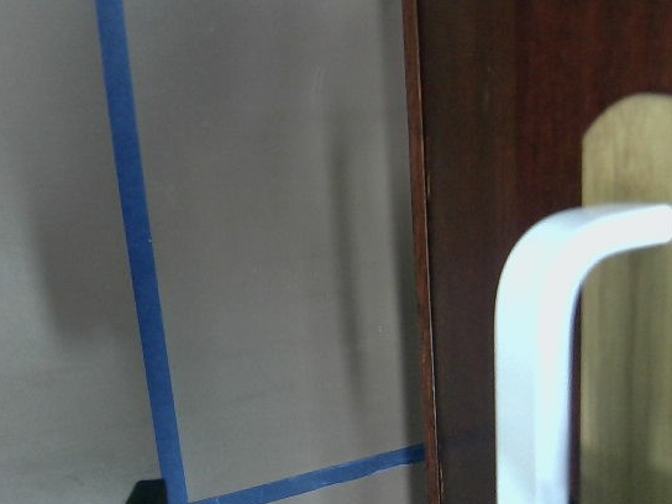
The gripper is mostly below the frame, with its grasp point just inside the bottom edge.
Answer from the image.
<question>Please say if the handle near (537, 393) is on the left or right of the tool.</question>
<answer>Right.</answer>
